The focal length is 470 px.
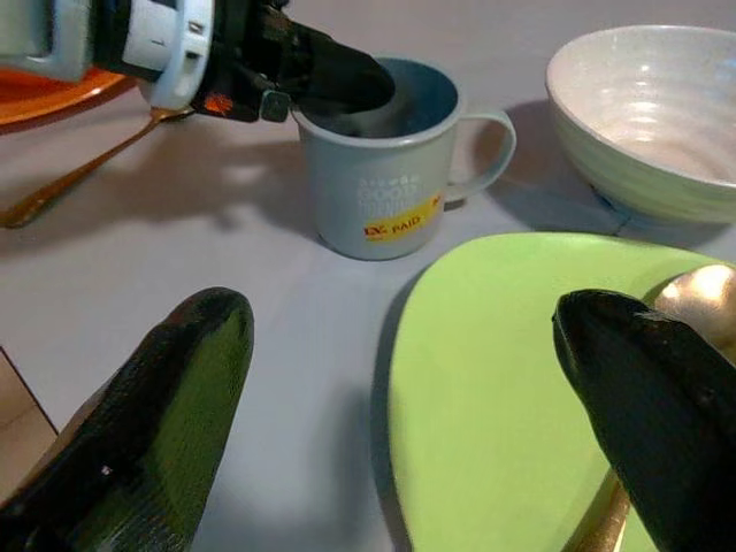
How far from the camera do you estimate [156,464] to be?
0.060m

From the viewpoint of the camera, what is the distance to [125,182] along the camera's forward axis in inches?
11.50

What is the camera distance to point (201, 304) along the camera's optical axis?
8.7cm

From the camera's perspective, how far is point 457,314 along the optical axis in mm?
214

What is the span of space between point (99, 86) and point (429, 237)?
0.938 ft

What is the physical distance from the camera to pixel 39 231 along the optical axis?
0.265 metres

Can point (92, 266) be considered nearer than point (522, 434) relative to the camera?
No

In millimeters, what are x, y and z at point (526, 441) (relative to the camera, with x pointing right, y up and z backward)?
(63, -68, -185)

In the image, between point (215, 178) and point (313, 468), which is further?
point (215, 178)

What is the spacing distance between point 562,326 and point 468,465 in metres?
0.103

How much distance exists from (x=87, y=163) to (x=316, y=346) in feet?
0.688

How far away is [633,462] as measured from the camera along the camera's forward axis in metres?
0.075

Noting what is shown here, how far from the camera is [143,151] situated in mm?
312

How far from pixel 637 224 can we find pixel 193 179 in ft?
0.864

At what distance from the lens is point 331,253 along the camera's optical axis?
0.251m

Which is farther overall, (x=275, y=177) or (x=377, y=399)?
(x=275, y=177)

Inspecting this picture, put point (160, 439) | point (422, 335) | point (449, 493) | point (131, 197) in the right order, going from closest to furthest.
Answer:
point (160, 439), point (449, 493), point (422, 335), point (131, 197)

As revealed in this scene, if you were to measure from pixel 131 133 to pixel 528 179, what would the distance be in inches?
10.59

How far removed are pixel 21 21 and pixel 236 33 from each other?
6.7 centimetres

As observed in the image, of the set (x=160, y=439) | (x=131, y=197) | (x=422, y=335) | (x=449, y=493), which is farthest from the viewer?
(x=131, y=197)

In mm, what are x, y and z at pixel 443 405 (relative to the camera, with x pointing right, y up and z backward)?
(31, -55, -189)

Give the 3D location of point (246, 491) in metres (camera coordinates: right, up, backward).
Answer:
(-0.046, -0.083, -0.176)

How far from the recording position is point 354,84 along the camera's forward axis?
21.9 cm
